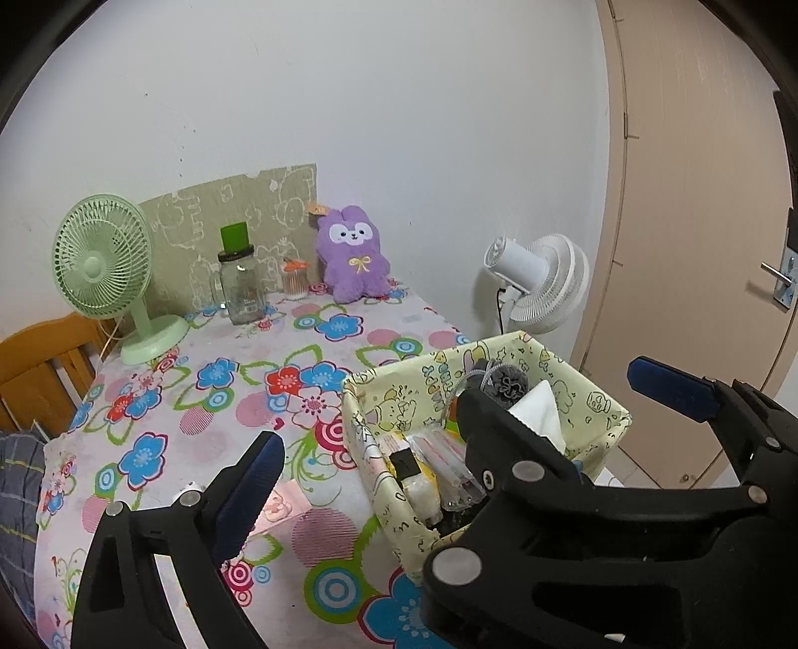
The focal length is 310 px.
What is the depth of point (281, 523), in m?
0.228
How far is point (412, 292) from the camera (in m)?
0.650
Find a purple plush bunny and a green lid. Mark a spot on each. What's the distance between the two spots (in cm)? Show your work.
Purple plush bunny: pixel (347, 242), depth ≈ 59.0 cm
Green lid: pixel (234, 235), depth ≈ 46.6 cm
Offset across the image ≈ 19.2 cm
Depth offset = 59.0 - 46.6 = 12.4 cm
Distance = √(offset across the image² + depth offset²) = √(19.2² + 12.4²) = 22.9 cm
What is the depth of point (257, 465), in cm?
8.9
